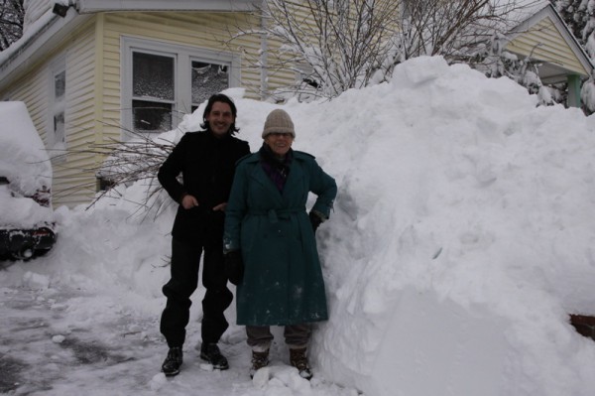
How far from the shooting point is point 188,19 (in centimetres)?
939

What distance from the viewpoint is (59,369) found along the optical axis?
11.2ft

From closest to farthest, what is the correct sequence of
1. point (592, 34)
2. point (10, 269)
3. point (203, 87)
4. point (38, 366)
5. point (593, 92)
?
point (38, 366)
point (10, 269)
point (203, 87)
point (593, 92)
point (592, 34)

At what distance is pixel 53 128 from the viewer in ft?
34.8

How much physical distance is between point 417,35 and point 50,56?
7654 millimetres

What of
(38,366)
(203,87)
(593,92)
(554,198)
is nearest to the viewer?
(554,198)

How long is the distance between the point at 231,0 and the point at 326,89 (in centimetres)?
330

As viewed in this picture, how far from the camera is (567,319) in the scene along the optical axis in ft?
8.10

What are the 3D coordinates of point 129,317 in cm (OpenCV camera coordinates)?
(-155, 110, 466)

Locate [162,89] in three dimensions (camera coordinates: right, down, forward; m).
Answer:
(-2.46, -1.97, 9.17)

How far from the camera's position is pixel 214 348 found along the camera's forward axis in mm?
3512

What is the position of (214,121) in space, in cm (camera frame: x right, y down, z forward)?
(-58, -53, 351)

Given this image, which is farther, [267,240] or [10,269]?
[10,269]

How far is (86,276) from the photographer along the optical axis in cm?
612

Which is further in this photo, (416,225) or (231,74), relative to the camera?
(231,74)

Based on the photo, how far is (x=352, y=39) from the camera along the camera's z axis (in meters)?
7.01

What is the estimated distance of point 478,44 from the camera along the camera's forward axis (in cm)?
780

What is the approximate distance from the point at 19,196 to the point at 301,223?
429 cm

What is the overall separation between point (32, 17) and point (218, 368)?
12800mm

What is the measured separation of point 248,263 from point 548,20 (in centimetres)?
1344

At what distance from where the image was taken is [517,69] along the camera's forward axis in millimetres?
9453

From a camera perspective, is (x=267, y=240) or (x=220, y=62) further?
(x=220, y=62)

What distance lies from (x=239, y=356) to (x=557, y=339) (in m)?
2.15
